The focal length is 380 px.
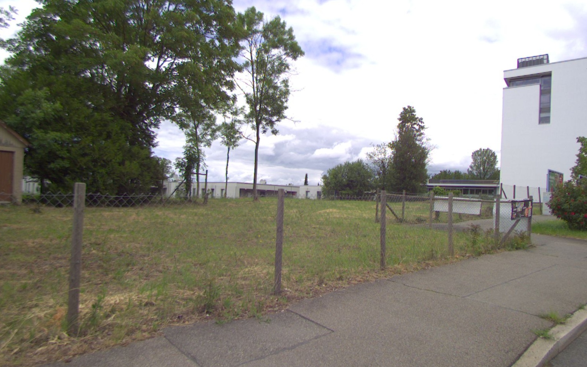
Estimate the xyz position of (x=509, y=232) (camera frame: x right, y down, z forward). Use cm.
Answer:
(620, 134, 1074)

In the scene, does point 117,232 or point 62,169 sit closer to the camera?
point 117,232

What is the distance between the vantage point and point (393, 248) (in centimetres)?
793

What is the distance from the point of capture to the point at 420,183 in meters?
54.4

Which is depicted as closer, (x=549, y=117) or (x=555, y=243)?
(x=555, y=243)

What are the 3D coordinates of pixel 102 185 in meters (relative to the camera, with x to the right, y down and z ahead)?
(-8.63, 0.10, 17.11)

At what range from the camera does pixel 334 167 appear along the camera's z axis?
52397mm

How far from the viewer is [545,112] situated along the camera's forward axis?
67502mm

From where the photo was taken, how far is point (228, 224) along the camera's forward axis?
1150 cm

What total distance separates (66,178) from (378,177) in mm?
45044

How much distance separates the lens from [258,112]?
93.0ft

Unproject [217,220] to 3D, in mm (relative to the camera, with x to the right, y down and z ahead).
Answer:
(-2630, 1248, 13140)

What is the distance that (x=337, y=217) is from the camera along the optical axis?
48.4 feet

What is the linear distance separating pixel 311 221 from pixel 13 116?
1261cm

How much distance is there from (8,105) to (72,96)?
7.96ft

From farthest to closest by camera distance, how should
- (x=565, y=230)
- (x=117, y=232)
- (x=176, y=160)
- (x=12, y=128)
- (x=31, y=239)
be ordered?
(x=176, y=160)
(x=12, y=128)
(x=565, y=230)
(x=117, y=232)
(x=31, y=239)

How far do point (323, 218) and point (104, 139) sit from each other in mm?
11557

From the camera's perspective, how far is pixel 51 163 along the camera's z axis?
15665 millimetres

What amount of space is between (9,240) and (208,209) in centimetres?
1046

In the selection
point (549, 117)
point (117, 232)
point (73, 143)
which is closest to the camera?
point (117, 232)

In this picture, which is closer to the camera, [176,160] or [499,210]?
[499,210]

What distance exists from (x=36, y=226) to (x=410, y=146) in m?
52.3

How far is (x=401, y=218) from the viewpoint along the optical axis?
49.2 feet
